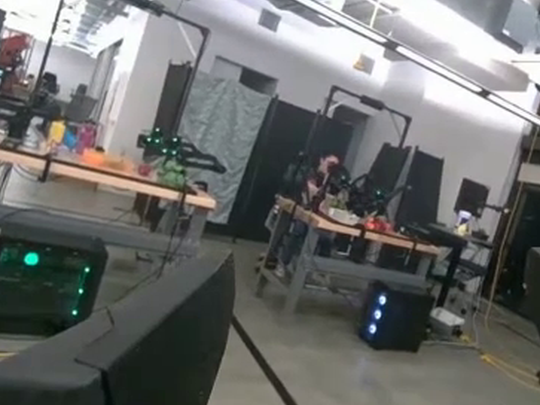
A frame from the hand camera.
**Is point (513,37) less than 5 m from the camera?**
Yep.

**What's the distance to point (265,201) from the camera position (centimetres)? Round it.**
Estimated at 548 cm.

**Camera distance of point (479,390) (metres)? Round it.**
It's 3.45 m away.

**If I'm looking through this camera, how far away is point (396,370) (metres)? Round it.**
3.42 m from the camera.

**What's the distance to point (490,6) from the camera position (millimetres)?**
3674 mm.

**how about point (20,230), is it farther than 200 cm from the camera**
Yep.

